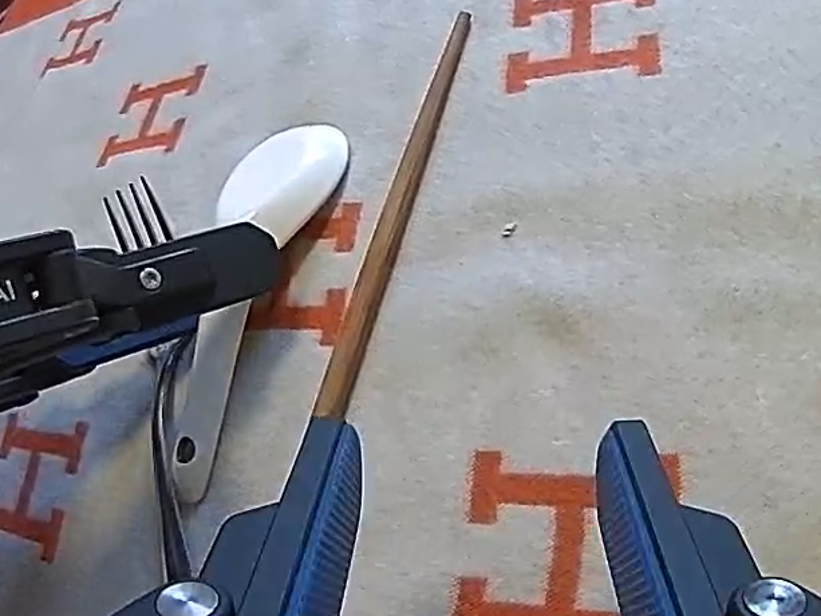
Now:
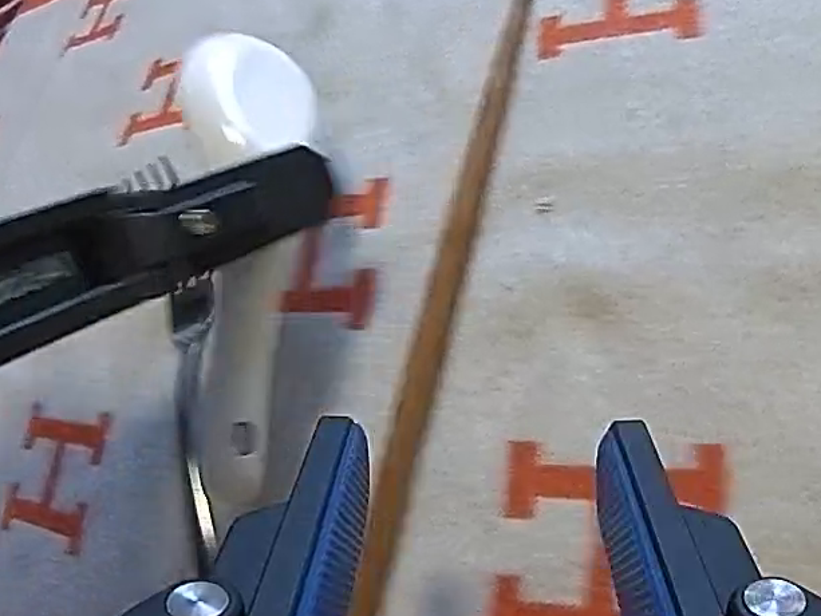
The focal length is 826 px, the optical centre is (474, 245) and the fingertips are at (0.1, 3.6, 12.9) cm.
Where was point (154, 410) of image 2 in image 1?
[128, 421]
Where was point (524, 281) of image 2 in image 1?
[491, 302]
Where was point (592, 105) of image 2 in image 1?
[558, 137]
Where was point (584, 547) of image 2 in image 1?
[548, 550]
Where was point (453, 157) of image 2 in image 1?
[422, 185]
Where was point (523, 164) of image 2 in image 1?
[489, 192]
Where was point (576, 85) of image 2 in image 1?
[542, 118]
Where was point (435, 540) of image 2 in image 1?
[406, 545]
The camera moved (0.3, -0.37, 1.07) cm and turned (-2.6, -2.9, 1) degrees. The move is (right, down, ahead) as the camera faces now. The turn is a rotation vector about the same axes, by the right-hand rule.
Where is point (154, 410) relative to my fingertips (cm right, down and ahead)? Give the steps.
Same point in image 1: (128, 421)
Lens distortion: too large to triangulate
Estimated depth ~ 22.0 cm
Right of the camera ~ -9.1 cm
Down from the camera ~ 4.7 cm
Offset = (right, down, depth) - fingertips = (-9.1, 4.7, 22.0) - (0.1, 3.6, 12.9) = (-9.2, 1.1, 9.1) cm
Would closing now pinch that exact spot? no
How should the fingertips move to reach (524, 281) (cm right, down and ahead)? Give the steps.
Same point in image 1: (491, 302)
Lens distortion: small
Without the rotation = (491, 302) rotated by (2.6, 2.9, -1) degrees = (533, 264)
Disparity in y = 264 - 281 = -17 px
Pixels from centre = 264 - 245 = 19 px
Depth = (focal length * move down - pixels from centre * move ahead) / disparity = (826 * (-0.37) - 19 * 1.07) / (-17) = (-305.62 - 20.33) / (-17) = -325.95 / (-17) = 19.2 cm
Right of the camera = (x - centre x) * depth / focal length = (524 - 474) * 19.2 / 826 = 1.2 cm
Down from the camera = (y - centre y) * depth / focal length = (281 - 245) * 19.2 / 826 = 0.8 cm
Offset = (right, down, depth) - fingertips = (1.2, 0.8, 19.2) - (0.1, 3.6, 12.9) = (1.1, -2.8, 6.3) cm
Would closing now pinch that exact spot? no
